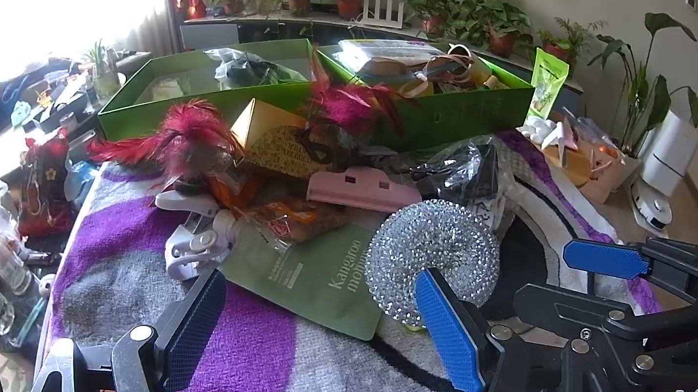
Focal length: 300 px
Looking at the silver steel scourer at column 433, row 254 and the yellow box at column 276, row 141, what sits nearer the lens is the silver steel scourer.
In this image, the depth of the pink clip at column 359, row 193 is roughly 25 centimeters.
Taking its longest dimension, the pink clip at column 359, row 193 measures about 10 centimeters.
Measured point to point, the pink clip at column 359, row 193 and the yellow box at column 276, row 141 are 8 centimeters apart.
